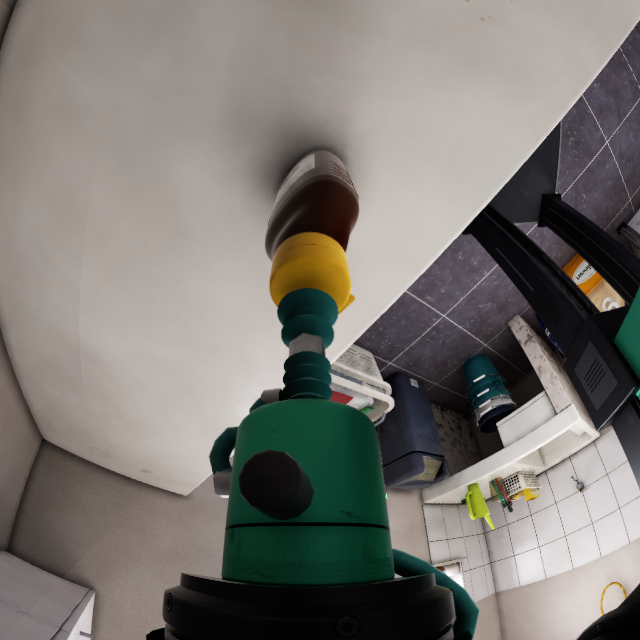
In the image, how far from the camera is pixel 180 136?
0.228 meters

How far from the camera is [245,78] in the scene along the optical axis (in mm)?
199

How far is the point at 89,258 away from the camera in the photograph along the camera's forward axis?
30.5cm

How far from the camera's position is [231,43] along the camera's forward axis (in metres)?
0.175

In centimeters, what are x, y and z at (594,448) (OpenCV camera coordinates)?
(176.2, 82.5, 127.9)

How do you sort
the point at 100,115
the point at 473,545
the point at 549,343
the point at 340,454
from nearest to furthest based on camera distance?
the point at 340,454
the point at 100,115
the point at 473,545
the point at 549,343

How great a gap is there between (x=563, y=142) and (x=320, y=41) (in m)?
1.446

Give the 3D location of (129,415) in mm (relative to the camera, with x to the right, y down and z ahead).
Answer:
(-412, 207, 553)

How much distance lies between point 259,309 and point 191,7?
33.9 centimetres

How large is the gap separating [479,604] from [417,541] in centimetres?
78.1

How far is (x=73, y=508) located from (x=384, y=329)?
166.1 centimetres

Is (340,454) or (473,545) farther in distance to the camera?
(473,545)

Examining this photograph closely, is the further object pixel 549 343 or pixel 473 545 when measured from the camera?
pixel 549 343

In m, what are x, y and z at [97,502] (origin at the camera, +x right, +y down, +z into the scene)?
(-0.784, 0.643, 0.742)

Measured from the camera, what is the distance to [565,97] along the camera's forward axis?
185 millimetres

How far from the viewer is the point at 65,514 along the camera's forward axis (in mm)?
633

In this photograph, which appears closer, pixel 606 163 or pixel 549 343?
pixel 606 163

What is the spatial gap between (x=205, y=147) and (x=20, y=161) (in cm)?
25.8

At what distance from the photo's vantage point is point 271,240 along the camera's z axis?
7.08 inches

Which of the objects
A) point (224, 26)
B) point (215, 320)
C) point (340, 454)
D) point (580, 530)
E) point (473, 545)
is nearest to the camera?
point (340, 454)

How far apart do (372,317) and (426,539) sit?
1750 millimetres

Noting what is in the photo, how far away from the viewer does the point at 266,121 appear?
0.746 feet

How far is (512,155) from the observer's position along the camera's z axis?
23.9 centimetres
